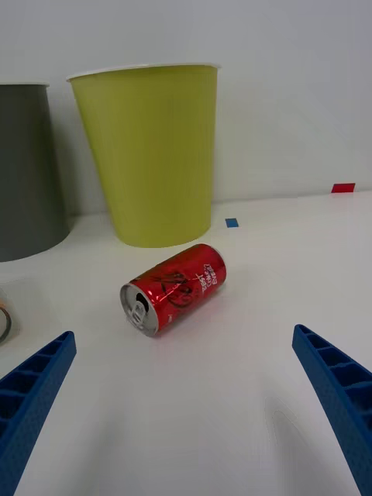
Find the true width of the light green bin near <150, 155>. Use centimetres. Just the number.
16.8
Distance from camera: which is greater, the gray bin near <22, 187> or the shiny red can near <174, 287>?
gray bin
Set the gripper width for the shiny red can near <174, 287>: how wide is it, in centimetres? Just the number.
5.6
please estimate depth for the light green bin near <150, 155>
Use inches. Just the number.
14.8
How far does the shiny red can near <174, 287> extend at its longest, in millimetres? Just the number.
113
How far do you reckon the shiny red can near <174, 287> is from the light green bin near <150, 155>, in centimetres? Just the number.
18.5
